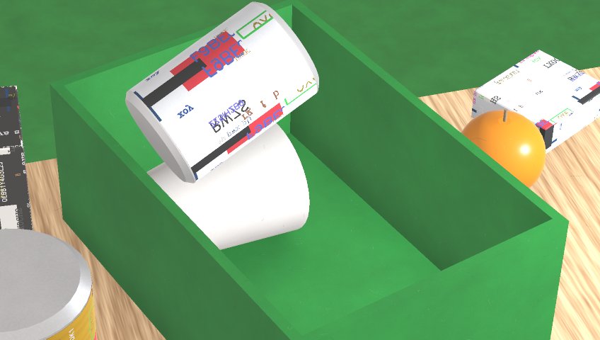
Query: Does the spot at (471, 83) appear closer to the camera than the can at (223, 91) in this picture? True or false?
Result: false
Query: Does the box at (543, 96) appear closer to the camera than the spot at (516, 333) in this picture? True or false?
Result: false
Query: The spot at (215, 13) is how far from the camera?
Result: 2868mm
